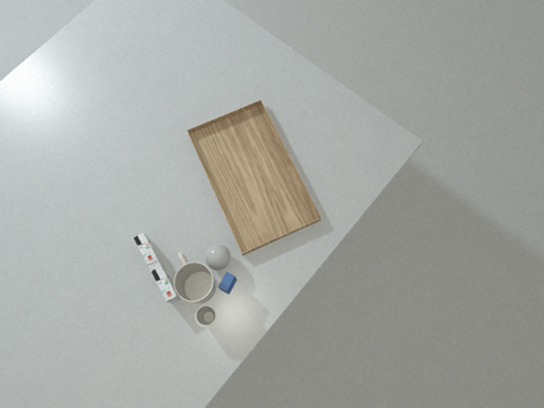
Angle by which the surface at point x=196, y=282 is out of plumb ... 90 deg
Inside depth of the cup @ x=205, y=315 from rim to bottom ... 0.05 m
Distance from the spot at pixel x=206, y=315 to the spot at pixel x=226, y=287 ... 0.09 m
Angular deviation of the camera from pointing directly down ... 17 deg
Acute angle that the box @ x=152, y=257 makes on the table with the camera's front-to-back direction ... 30 deg
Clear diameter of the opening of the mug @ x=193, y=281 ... 0.08 m
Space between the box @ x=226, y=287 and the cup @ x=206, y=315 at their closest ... 0.04 m
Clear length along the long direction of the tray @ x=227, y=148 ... 0.33 m
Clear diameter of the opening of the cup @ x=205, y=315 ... 0.04 m
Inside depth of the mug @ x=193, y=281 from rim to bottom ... 0.09 m
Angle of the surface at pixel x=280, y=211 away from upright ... 90 deg
